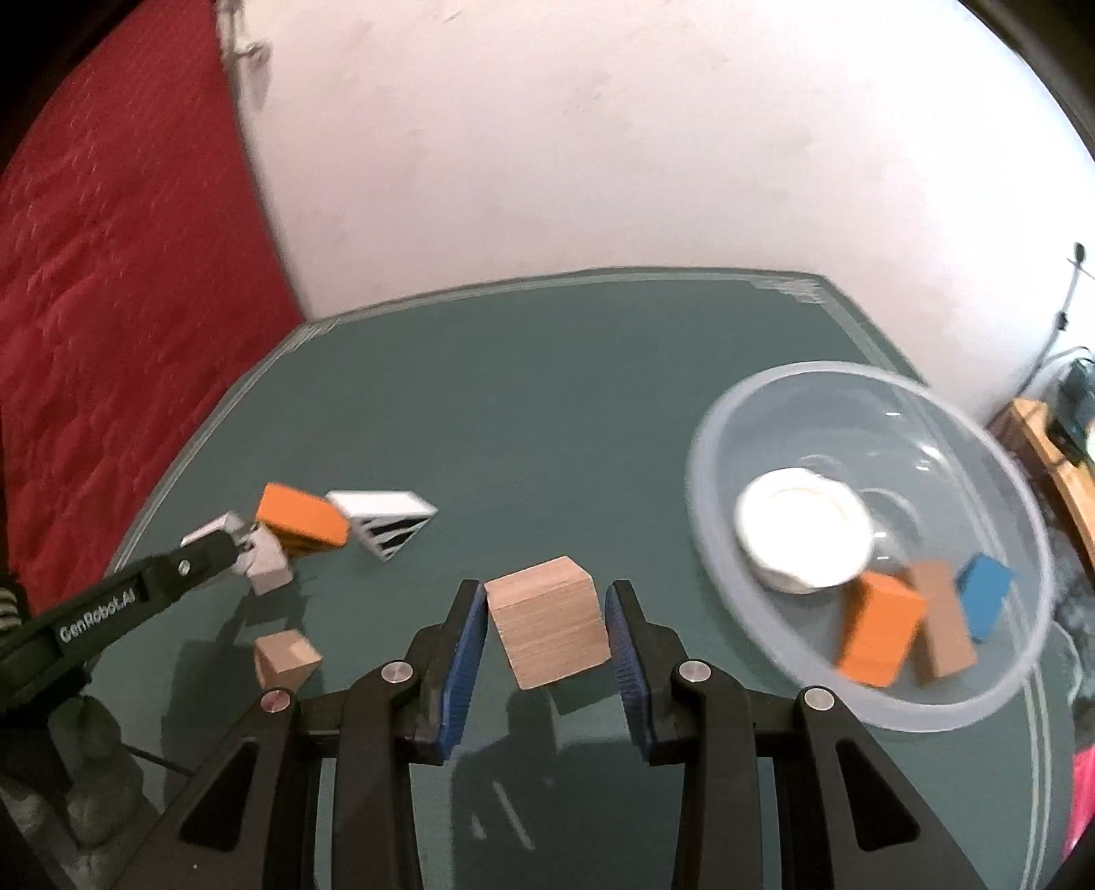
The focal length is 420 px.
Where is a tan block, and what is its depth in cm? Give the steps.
Pixel: (545, 610)
Edges: (501, 638), (598, 604)
Span in pixels = √((598 - 501)² + (638 - 604)²) = 103 px
Actual span ≈ 2.8 cm
Distance from the camera = focal length · actual span / span in pixels = 420 · 2.8 / 103 = 11.4 cm
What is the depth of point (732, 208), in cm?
38.8
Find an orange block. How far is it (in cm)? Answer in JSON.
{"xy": [306, 524], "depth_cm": 21.4}
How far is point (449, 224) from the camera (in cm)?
47.1
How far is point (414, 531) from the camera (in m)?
0.221
